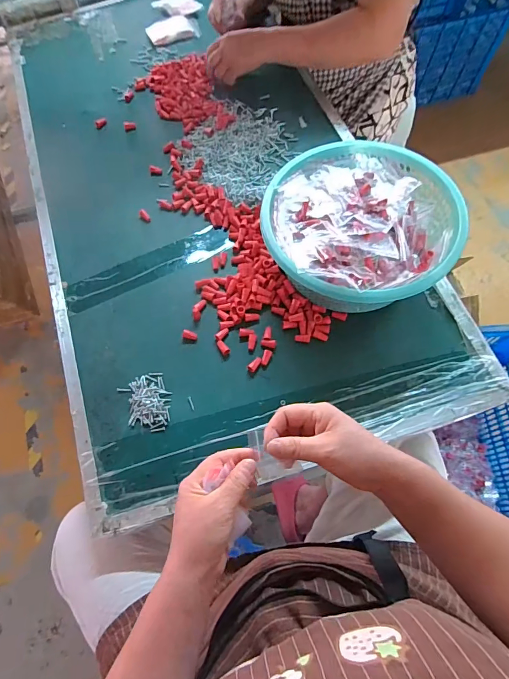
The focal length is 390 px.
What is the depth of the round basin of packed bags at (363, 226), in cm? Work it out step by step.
Opposite edges: (260, 226), (468, 226)
Actual size ≈ 30.6 cm
Size in the image = 468 − 260 = 208 px
Depth = focal length × actual size ÷ size in the image = 390 × 30.6 ÷ 208 = 57.4 cm
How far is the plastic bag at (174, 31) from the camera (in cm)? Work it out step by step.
Opposite edges: (148, 38), (194, 24)
Actual size ≈ 11.1 cm
Size in the image = √((194 − 148)² + (38 − 24)²) = 48 px
Depth = focal length × actual size ÷ size in the image = 390 × 11.1 ÷ 48 = 90.2 cm
